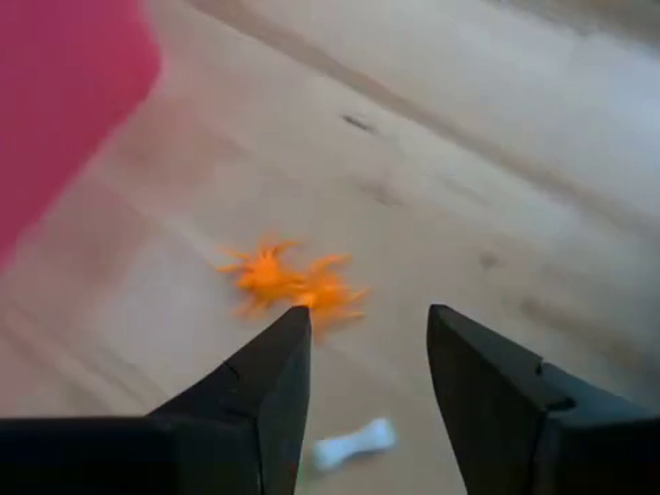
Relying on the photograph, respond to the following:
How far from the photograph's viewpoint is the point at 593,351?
14.4 centimetres

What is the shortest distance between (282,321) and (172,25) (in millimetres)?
166

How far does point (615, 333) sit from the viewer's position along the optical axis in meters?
0.145

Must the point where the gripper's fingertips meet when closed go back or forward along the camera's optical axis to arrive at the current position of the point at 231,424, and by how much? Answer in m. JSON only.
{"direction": "back", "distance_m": 0.055}

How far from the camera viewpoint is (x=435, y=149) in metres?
0.169

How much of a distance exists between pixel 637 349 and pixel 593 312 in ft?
0.056

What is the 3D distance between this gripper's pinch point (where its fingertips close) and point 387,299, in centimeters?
4.8

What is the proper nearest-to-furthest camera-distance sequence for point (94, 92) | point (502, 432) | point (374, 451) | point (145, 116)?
point (502, 432) < point (374, 451) < point (94, 92) < point (145, 116)

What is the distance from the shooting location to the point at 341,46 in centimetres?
18.6

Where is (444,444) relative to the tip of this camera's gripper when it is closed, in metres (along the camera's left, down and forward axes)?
(-0.026, 0.045, 0.033)

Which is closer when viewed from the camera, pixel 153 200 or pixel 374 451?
pixel 374 451

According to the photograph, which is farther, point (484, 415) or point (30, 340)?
point (30, 340)

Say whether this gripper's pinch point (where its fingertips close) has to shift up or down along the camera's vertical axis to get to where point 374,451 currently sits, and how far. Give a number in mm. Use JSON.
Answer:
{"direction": "down", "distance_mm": 48}

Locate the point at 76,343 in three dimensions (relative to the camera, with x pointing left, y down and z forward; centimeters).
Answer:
(9.4, 3.6, 16.6)

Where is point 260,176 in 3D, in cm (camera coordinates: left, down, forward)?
(2.7, -2.8, 17.4)

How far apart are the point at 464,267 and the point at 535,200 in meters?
0.036

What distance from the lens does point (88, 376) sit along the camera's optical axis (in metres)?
0.162

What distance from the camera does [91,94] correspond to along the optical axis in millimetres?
166

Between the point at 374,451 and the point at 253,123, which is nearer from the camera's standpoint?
the point at 374,451

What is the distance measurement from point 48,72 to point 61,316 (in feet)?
0.287

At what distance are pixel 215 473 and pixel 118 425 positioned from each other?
1.3cm

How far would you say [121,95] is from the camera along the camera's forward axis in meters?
0.179

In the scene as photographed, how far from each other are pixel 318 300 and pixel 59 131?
114 millimetres

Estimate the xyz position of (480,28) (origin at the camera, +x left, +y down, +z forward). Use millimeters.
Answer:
(-61, -89, 180)

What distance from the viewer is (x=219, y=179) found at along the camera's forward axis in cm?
17.6

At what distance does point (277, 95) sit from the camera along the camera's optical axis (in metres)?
0.183

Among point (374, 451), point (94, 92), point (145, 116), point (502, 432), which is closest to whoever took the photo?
point (502, 432)
